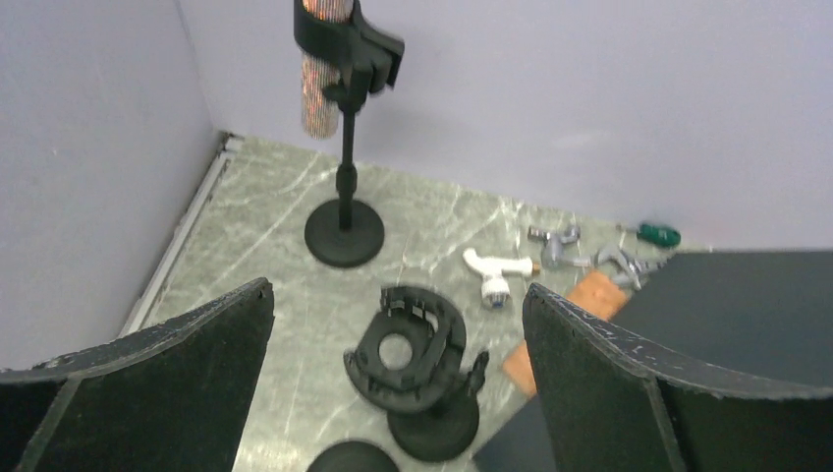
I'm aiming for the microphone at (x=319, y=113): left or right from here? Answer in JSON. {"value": "left"}
